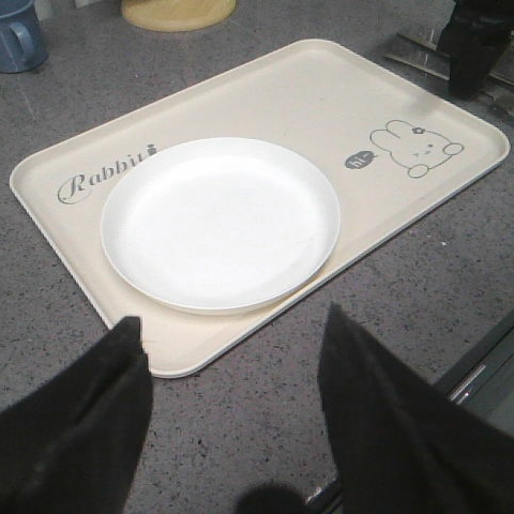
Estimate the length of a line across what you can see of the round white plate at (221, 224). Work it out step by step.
Physical size ≈ 17.9 cm
Edge pixels: (102, 225), (338, 225)
Size in the image = 338 − 102 = 236 px
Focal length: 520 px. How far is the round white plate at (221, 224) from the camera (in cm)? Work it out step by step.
Depth = focal length × physical size / size in the image = 520 × 17.9 / 236 = 39.4 cm
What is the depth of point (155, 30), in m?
0.648
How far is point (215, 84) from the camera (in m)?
0.548
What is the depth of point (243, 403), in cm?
31.9
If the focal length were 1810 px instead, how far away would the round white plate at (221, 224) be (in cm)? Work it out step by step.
Depth = focal length × physical size / size in the image = 1810 × 17.9 / 236 = 137.3 cm
